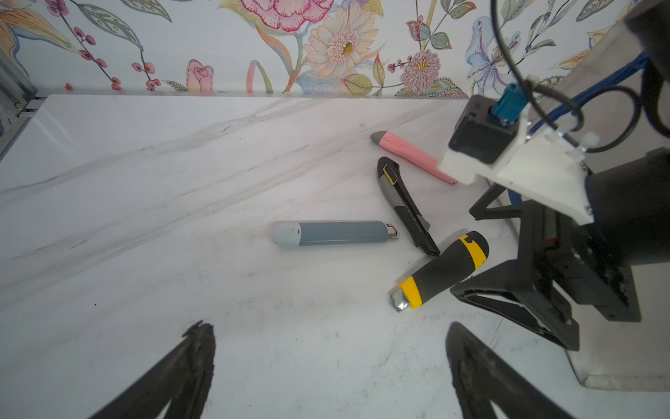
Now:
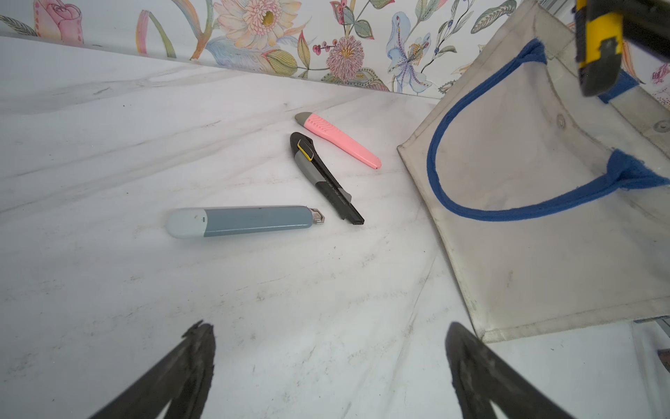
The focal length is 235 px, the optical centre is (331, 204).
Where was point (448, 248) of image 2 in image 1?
hidden
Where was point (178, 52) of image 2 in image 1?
[274, 88]
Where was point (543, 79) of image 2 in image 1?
out of view
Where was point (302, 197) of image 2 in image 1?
[378, 212]
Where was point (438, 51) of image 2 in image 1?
[530, 48]
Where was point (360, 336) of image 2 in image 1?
[434, 352]
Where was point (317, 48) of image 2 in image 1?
[392, 67]
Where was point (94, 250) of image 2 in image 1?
[226, 251]
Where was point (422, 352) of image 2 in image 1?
hidden
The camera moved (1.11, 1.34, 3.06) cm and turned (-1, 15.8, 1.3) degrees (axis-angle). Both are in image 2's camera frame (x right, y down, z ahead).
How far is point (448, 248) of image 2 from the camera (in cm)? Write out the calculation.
Match in image 1: hidden, so can't triangulate
Depth by eye ≈ 34.5 cm
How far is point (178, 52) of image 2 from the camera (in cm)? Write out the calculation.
Match in image 1: (274, 88)
Lens distortion: small, but non-square pixels can throw off triangulation
Depth by eye ≈ 38.8 cm
